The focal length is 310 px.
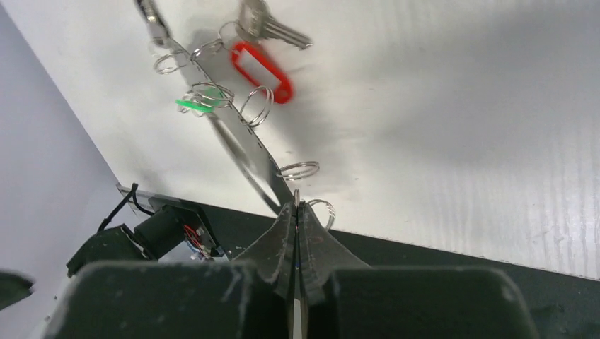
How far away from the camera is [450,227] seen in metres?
0.175

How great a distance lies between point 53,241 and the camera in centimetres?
63.2

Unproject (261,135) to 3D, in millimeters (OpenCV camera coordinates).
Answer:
(-32, -30, 247)

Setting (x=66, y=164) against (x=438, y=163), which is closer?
(x=438, y=163)

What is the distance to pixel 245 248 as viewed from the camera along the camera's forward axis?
387mm

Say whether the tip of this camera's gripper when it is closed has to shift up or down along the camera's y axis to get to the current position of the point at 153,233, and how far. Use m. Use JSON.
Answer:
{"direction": "down", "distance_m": 0.075}

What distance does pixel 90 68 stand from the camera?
420 mm

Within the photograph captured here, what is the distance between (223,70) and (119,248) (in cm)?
31.8

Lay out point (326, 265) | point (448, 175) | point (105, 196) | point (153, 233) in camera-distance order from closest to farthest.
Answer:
point (326, 265) → point (448, 175) → point (153, 233) → point (105, 196)

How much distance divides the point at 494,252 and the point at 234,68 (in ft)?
0.674

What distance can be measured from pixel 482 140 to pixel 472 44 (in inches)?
1.69

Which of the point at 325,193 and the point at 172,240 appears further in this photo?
the point at 172,240

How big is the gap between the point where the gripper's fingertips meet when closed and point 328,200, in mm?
87

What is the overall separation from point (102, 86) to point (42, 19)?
0.151 m

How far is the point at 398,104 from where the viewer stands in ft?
0.517

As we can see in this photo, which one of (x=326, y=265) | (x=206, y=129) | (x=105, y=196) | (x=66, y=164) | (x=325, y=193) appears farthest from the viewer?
(x=105, y=196)

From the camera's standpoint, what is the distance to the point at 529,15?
0.108m

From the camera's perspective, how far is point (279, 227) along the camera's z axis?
0.107 metres

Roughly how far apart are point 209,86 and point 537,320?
27.5 centimetres

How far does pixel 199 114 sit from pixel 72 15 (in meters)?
0.239

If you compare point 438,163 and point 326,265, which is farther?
point 438,163

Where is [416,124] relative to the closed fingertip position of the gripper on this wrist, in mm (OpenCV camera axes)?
(61, -42, 7)

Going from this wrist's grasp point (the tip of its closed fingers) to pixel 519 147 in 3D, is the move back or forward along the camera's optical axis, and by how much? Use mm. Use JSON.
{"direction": "back", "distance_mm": 18}

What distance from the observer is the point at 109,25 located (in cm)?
31.9

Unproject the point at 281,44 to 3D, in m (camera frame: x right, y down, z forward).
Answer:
(-0.012, -0.078, 0.187)

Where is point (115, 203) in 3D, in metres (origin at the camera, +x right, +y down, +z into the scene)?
(-0.433, 0.072, 0.710)

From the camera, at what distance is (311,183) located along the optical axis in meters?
0.236
